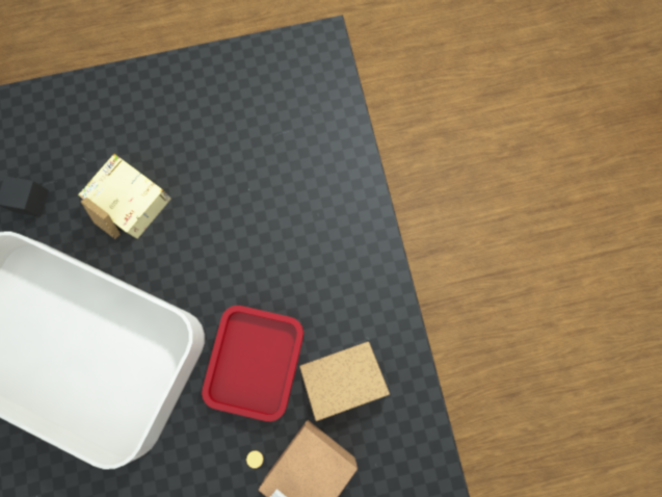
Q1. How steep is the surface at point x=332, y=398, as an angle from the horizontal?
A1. Around 27°.

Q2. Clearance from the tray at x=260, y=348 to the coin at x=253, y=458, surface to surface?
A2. Around 4.7 cm.

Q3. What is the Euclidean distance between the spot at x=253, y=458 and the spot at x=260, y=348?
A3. Around 15.7 cm.

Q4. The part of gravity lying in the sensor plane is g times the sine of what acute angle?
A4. Around 12°.

